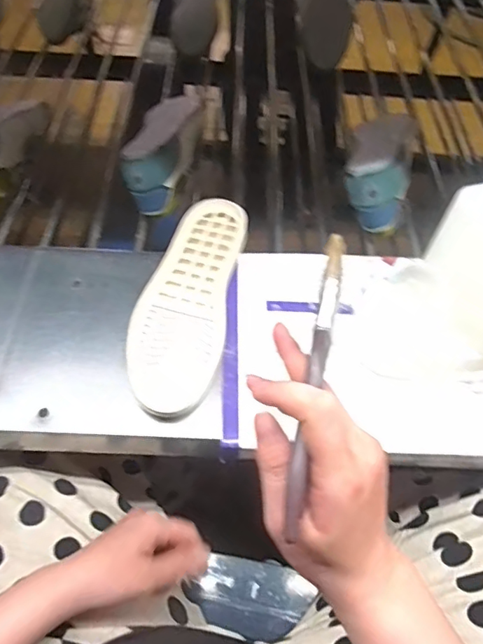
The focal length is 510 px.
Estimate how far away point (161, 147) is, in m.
0.71
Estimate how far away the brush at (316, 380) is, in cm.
29.5
